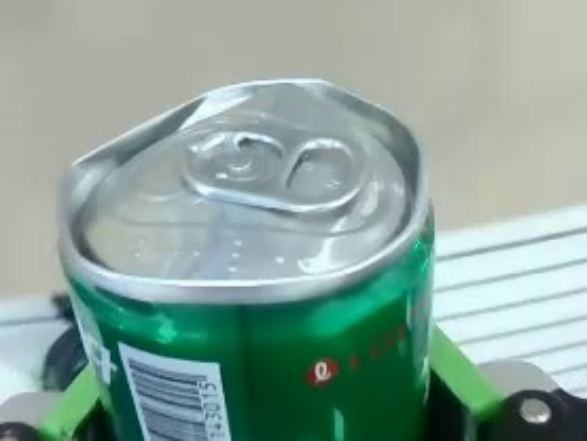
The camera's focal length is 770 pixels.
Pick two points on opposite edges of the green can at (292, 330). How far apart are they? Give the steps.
Actual span ~ 4.5 cm
Edges: (79, 330), (427, 330)
Span in the image = 427 - 79 = 348 px
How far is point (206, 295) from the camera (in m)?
0.08
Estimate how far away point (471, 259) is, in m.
0.55
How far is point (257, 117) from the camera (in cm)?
10.6
